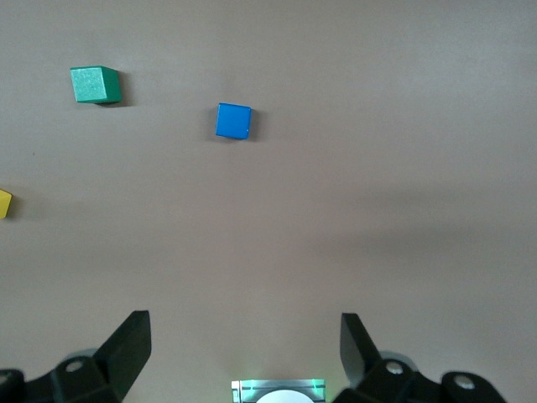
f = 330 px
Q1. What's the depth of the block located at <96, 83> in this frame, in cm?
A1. 48.9 centimetres

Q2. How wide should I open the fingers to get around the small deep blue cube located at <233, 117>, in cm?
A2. 5.0 centimetres

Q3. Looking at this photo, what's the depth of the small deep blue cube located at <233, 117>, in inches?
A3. 19.6 inches

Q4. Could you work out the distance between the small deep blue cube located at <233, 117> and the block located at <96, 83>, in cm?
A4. 21.4 centimetres

